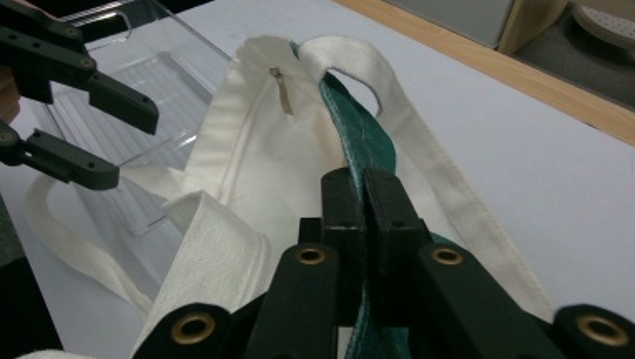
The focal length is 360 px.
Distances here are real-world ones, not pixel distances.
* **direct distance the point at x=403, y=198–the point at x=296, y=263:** 3.3 cm
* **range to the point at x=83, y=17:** 41.5 cm
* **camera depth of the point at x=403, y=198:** 8.8 cm
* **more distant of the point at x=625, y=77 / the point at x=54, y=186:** The point at x=625, y=77
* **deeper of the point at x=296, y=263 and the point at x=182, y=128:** The point at x=182, y=128
